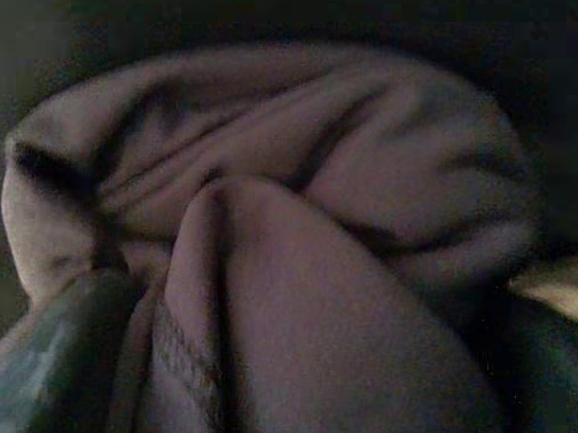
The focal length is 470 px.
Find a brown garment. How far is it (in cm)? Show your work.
Position in the image: (317, 205)
Opposite edges: (18, 270), (512, 270)
Size in the image = 512 − 18 = 494 px
Physical size ≈ 9.4 cm
Depth = focal length × physical size ÷ size in the image = 470 × 9.4 ÷ 494 = 8.9 cm
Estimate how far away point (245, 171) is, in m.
0.084
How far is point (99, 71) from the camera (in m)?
0.096
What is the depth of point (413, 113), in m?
0.077
